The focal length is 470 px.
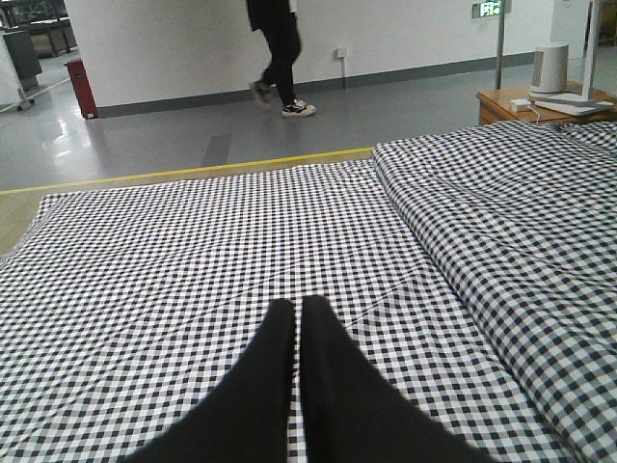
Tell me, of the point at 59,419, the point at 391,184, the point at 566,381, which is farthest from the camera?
the point at 391,184

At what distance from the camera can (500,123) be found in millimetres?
1384

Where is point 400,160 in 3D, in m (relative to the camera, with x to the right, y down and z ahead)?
(0.279, -0.136, 1.292)

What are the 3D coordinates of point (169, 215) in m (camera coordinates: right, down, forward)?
(-0.343, 0.012, 1.283)

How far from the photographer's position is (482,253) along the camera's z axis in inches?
32.14

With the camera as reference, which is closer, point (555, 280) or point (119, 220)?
point (555, 280)

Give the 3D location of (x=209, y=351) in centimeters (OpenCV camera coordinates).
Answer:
(-14.1, 22.8, 77.6)

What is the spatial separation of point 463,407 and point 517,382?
0.280 feet

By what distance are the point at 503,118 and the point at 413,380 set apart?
55.08 inches

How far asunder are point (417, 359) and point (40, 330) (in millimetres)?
665

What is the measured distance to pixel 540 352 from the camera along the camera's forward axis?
0.61 m

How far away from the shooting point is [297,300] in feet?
2.88

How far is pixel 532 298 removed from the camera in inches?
26.88

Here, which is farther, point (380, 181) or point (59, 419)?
point (380, 181)

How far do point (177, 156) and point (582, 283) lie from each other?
3.06 metres

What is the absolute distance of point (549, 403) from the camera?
22.30 inches

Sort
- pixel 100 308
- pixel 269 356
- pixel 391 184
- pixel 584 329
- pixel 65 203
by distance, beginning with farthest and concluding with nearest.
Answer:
pixel 65 203, pixel 391 184, pixel 100 308, pixel 584 329, pixel 269 356

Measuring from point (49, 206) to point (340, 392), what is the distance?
5.076ft

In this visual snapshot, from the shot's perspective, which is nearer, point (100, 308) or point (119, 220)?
point (100, 308)

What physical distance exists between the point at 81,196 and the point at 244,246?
69.0 centimetres

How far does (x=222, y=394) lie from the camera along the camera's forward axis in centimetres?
7.7

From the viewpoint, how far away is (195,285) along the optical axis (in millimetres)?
954

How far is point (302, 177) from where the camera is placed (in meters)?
1.42
